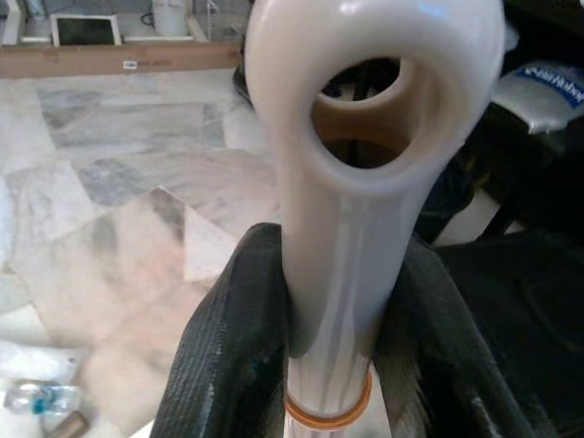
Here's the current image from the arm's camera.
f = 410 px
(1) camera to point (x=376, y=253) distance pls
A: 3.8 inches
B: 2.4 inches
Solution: B
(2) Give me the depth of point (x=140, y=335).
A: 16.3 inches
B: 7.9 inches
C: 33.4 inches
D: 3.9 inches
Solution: C
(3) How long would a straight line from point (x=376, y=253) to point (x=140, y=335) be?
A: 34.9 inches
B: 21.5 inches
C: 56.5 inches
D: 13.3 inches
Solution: A
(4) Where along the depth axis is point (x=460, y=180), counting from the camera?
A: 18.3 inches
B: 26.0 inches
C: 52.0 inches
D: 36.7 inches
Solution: D
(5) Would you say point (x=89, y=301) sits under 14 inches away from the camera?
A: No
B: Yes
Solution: A
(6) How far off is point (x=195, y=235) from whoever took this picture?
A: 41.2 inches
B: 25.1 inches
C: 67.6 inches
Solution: A
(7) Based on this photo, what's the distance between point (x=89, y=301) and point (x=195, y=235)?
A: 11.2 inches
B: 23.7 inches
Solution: A
